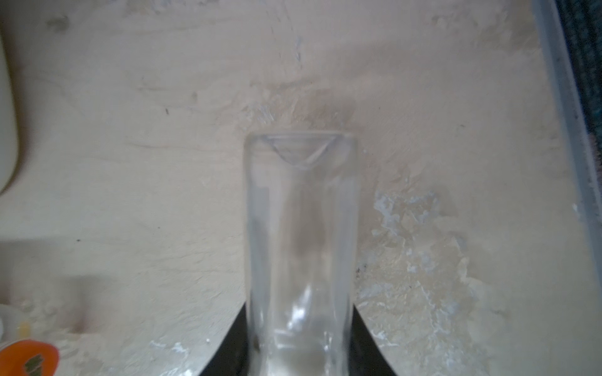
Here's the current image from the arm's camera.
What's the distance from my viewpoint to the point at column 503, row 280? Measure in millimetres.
135mm.
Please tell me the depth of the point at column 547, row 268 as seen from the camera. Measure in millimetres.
134mm.
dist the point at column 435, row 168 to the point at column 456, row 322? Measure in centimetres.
9cm.
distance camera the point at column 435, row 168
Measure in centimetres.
14cm.
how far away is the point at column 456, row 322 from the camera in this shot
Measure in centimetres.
14cm.
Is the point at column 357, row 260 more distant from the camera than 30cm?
Nope.
